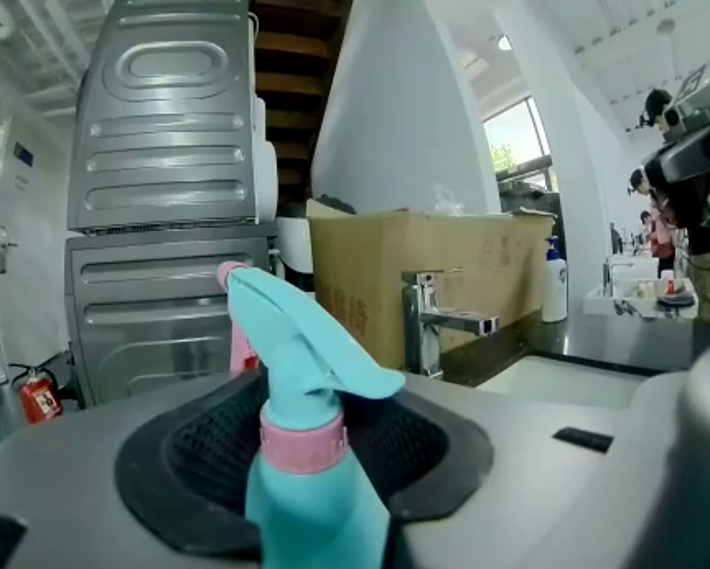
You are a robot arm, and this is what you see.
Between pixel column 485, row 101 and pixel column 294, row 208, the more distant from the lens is pixel column 485, row 101.
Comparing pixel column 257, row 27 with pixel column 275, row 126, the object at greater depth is pixel column 275, row 126.
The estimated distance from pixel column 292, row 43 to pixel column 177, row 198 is 59.1 inches.
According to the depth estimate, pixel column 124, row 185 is 15.0 inches from the camera.
